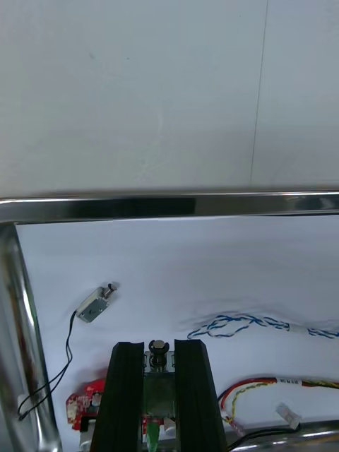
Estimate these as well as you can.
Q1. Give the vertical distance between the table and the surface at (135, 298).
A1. Roughly 0.0 cm

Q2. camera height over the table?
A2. Roughly 16.1 cm

